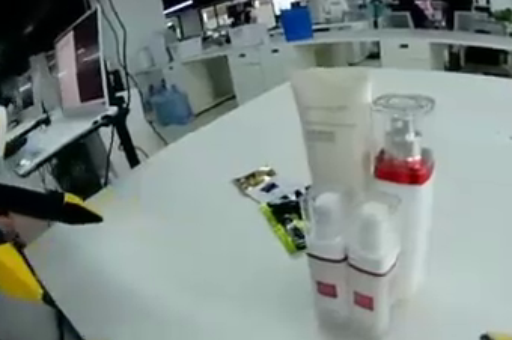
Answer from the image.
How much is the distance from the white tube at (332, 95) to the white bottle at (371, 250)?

10.1 cm

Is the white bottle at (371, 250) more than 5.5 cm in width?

No

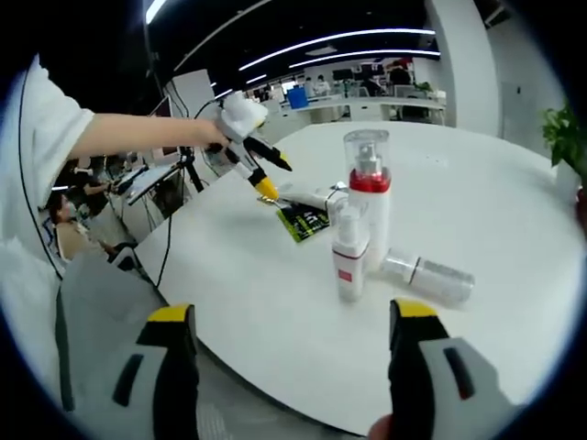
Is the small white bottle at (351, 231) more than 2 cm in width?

Yes

